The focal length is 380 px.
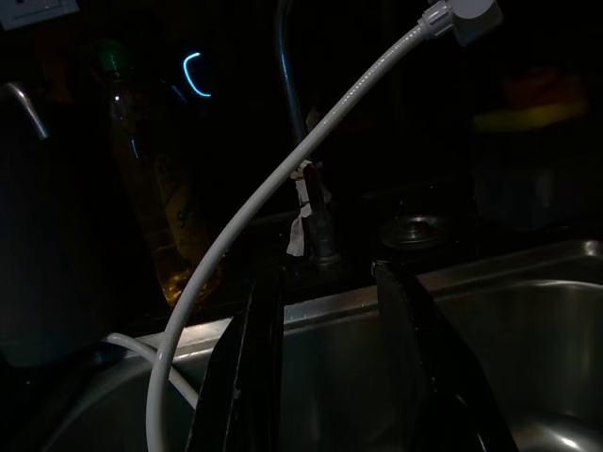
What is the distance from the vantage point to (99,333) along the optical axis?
38.8 cm

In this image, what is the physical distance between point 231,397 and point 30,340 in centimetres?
36.9

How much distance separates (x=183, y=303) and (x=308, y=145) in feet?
0.53

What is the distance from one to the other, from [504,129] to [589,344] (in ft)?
0.71

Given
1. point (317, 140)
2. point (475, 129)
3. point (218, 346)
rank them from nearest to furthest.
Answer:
point (218, 346) < point (317, 140) < point (475, 129)

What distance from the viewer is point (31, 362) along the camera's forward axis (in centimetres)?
34.5

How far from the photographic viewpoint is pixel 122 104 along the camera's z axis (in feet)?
1.17

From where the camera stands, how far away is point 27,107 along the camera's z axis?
319 mm

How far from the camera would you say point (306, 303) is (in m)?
0.36

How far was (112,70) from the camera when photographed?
0.35 metres

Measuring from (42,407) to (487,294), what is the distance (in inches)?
15.65

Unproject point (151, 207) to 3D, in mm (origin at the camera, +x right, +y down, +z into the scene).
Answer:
(-153, -14, 391)

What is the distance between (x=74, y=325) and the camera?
36.7 cm

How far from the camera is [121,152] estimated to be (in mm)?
366

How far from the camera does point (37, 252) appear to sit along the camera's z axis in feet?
1.12

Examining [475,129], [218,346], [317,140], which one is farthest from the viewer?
[475,129]

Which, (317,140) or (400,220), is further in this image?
(400,220)

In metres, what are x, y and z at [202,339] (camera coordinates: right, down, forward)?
(-0.092, 0.109, 0.354)

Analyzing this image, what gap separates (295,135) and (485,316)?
24.6 cm

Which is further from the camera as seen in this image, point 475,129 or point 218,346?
point 475,129

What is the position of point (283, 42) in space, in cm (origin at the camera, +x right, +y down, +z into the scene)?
(-1.6, -15.5, 33.0)

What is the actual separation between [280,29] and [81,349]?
35.2 cm
